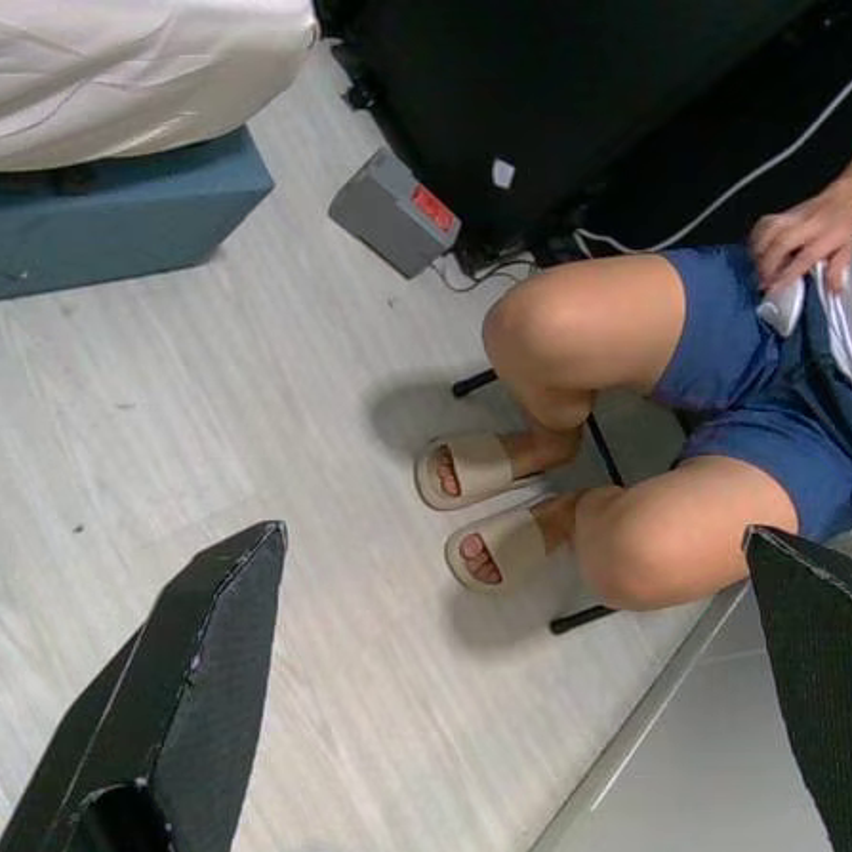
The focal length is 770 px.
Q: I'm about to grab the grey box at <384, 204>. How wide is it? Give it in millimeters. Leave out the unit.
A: 173
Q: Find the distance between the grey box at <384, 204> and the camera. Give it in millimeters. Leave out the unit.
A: 1151
